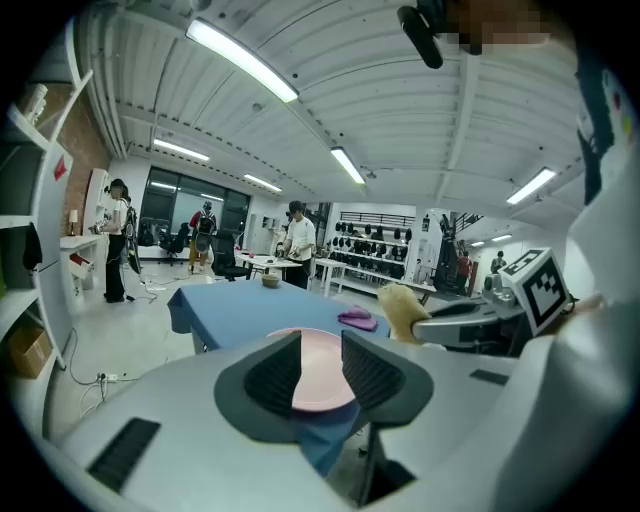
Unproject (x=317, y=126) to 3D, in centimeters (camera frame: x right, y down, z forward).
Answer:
(-2.4, -186.5, 177.3)

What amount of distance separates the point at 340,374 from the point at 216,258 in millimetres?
2447

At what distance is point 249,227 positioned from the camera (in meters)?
4.869

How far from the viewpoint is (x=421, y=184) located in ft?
9.342

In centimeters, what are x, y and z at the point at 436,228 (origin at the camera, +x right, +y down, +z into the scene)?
(421.6, -98.6, 457.3)

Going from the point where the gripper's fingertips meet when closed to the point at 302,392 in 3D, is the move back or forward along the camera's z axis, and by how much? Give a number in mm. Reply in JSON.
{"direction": "forward", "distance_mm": 116}

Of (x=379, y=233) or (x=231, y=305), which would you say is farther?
(x=379, y=233)

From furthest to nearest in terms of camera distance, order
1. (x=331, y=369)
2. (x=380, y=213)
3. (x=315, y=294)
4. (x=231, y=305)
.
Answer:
(x=380, y=213) > (x=315, y=294) > (x=231, y=305) > (x=331, y=369)

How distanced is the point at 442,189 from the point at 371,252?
2.107m

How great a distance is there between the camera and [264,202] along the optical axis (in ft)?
16.534

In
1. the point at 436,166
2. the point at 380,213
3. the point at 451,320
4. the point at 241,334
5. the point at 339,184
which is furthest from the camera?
the point at 380,213

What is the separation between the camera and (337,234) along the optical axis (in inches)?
158.11

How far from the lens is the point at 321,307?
2.202ft

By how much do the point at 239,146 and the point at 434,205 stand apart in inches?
186.33

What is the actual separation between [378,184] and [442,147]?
6.170ft

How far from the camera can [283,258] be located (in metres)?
2.193

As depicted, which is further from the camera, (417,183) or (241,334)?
(417,183)

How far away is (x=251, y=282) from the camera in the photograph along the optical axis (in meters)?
0.834

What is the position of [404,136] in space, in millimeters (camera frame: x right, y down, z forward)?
(1239, -1738, 1672)

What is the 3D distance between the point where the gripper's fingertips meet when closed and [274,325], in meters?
0.415

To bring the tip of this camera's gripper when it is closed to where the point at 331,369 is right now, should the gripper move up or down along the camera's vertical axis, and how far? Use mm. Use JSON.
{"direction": "down", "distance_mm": 209}

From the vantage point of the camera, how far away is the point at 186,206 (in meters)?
3.445

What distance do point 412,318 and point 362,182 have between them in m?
3.182

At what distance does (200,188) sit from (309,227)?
13.651 ft

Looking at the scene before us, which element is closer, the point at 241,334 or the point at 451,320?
the point at 451,320

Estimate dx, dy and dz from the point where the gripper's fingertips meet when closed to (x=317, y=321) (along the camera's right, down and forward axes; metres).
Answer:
(-0.014, 0.193, 0.427)

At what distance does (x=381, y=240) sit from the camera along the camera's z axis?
3.364 metres
